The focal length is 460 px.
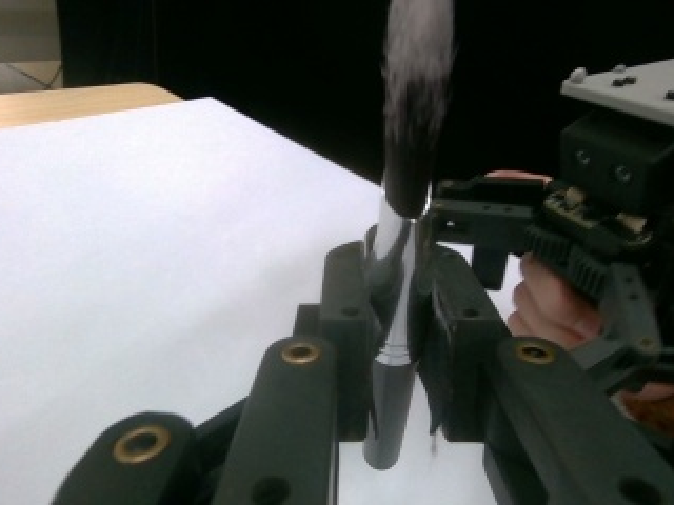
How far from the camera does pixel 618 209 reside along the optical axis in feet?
0.62

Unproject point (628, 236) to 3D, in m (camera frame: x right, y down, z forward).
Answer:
(0.118, -0.006, 0.181)

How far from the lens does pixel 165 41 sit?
130.5 centimetres

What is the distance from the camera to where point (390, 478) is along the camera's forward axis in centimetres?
23.2

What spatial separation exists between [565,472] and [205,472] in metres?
0.05

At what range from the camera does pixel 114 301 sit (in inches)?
10.58

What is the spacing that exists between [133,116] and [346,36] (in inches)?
25.63

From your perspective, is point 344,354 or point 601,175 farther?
point 601,175

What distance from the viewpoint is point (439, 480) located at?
240 millimetres

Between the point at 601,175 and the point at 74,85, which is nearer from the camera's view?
the point at 601,175

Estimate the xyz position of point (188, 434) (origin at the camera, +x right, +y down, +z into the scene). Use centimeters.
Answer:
(-1.9, 2.3, 5.9)

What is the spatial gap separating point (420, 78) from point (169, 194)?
349 mm

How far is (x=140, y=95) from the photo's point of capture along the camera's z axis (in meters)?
0.56

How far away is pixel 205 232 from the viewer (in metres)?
0.35

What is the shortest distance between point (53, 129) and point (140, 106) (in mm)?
153

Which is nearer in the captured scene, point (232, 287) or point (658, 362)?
point (658, 362)

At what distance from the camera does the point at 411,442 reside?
0.25m

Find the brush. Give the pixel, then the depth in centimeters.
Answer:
(418,116), 6.6 centimeters
